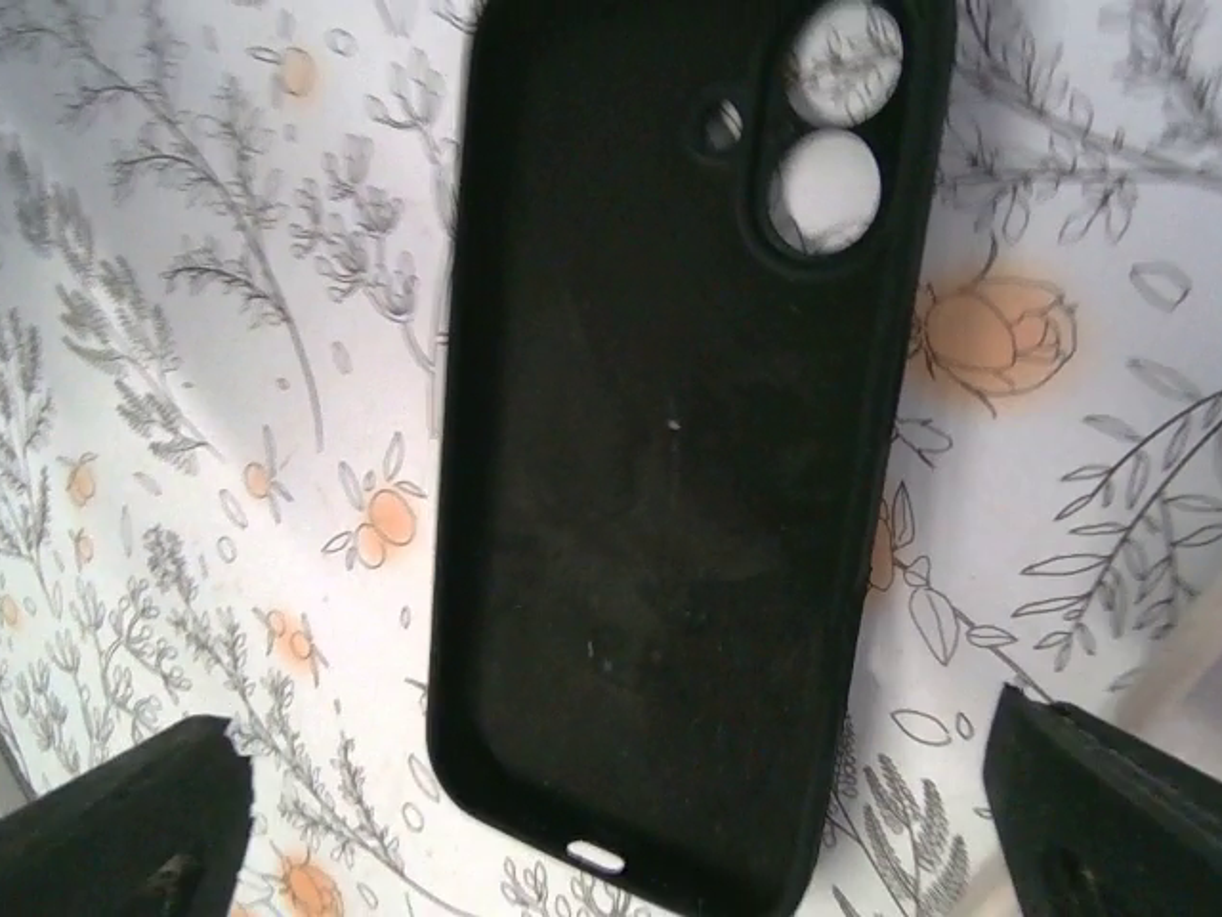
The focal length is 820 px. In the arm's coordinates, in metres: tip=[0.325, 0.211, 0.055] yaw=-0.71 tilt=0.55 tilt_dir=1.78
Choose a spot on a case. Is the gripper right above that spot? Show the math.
Case: at (676, 354)
Spot straight below the gripper: (759, 640)
Offset right in the picture ~ -0.014 m
Offset up in the picture ~ 0.046 m
Picture right, in the arm's axes = (cos(yaw), sin(yaw)) = (cos(-0.71), sin(-0.71)) = (0.758, -0.652)
Picture up, in the arm's axes = (-sin(yaw), cos(yaw)) = (0.652, 0.758)
Move = offset right * picture right + offset up * picture up = -0.014 * (0.758, -0.652) + 0.046 * (0.652, 0.758) = (0.019, 0.044) m
Target = tip + move = (0.325, 0.211) + (0.019, 0.044) = (0.344, 0.255) m
Distance to move = sqrt(0.019**2 + 0.044**2) = 0.048 m
Lined up (within 0.02 m)? 0.048 >= 0.02, so no
